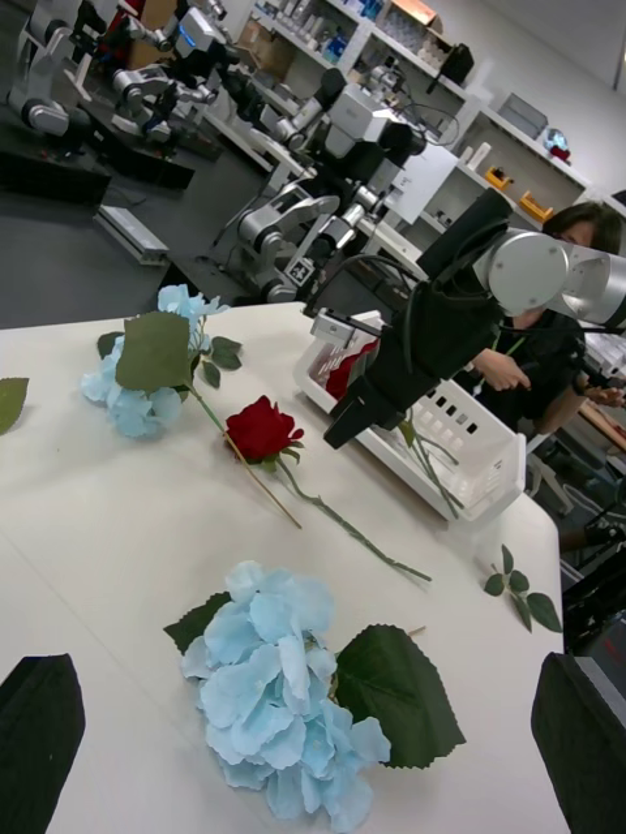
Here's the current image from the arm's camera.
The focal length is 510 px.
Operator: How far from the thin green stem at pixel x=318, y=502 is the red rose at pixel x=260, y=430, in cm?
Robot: Just about 11.8 cm.
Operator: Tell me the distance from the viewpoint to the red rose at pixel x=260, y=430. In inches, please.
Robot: Somewhere near 22.6 in.
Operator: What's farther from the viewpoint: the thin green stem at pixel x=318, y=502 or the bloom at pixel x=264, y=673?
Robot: The farther one is the thin green stem.
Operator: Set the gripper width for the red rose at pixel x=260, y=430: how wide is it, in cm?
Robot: Looks like 6.5 cm.
